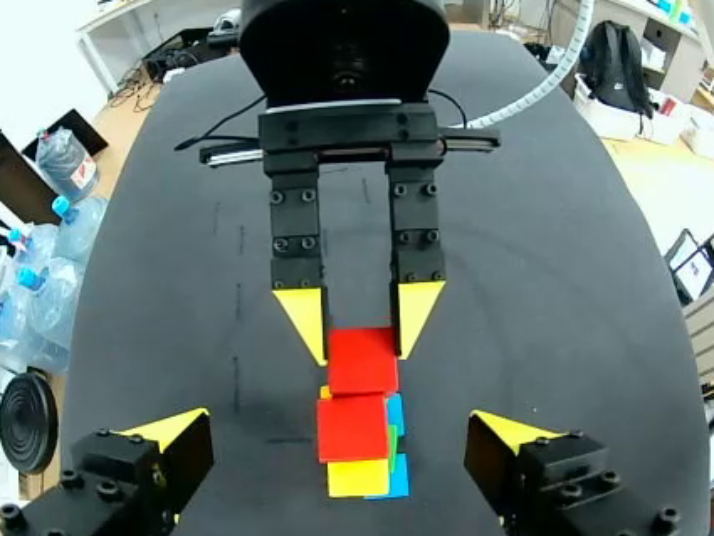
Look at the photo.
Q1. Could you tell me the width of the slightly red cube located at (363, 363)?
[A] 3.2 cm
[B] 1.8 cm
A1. [A]

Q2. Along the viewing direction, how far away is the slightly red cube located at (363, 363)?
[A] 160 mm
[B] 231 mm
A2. [A]

